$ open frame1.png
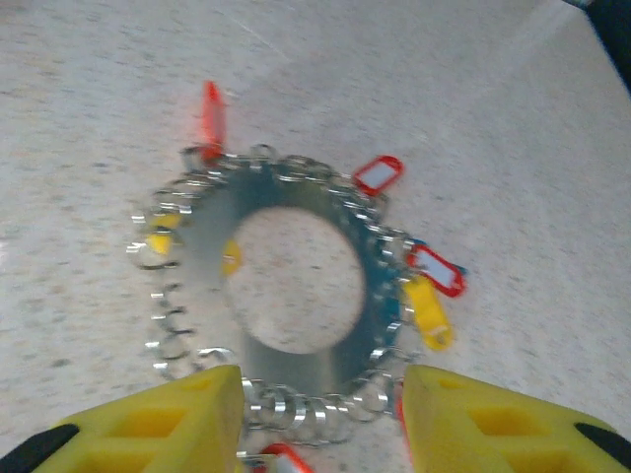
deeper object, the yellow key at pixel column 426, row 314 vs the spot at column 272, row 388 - The yellow key at pixel column 426, row 314.
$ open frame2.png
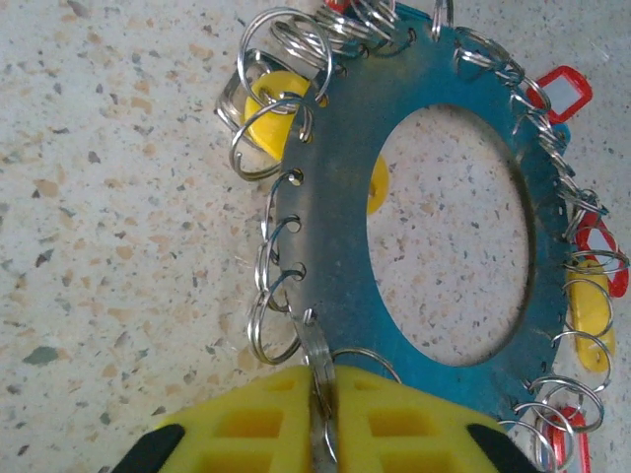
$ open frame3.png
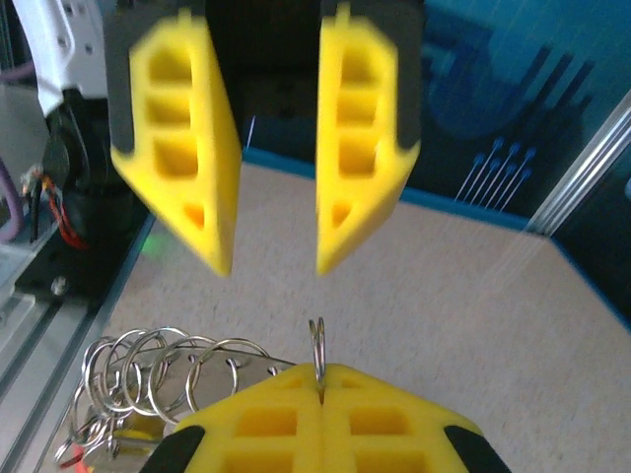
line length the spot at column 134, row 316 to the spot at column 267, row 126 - 435 mm.
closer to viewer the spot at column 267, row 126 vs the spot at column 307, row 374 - The spot at column 307, row 374.
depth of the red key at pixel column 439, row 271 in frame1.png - 260 mm.
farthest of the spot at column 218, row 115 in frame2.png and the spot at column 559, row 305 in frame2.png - The spot at column 559, row 305 in frame2.png.
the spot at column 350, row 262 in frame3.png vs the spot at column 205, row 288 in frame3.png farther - The spot at column 350, row 262 in frame3.png.
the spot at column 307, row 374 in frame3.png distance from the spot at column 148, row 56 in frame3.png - 86 mm.
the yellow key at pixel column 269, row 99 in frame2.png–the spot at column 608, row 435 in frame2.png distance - 198 mm.
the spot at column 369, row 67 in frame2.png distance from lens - 115 mm.
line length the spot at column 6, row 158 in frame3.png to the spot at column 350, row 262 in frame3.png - 443 mm.
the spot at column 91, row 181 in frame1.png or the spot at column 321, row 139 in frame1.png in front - The spot at column 91, row 181 in frame1.png.
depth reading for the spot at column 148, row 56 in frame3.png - 95 mm.
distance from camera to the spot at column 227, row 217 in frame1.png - 218 mm.
